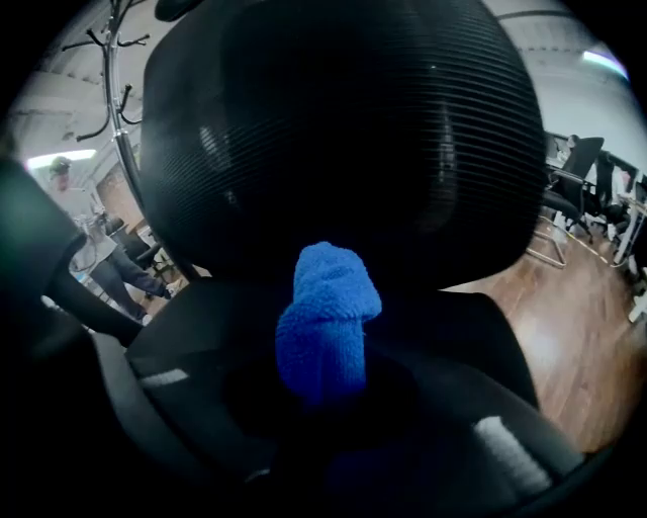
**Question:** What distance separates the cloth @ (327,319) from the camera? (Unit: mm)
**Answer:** In camera coordinates, the cloth @ (327,319) has a depth of 67 millimeters.

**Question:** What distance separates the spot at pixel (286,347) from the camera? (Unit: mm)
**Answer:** In camera coordinates, the spot at pixel (286,347) has a depth of 67 millimeters.

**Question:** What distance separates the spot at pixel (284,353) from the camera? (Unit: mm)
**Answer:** In camera coordinates, the spot at pixel (284,353) has a depth of 67 millimeters.

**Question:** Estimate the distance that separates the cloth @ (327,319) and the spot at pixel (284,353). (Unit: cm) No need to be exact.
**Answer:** The estimated distance from the spot at pixel (284,353) to the cloth @ (327,319) is 3 centimeters.

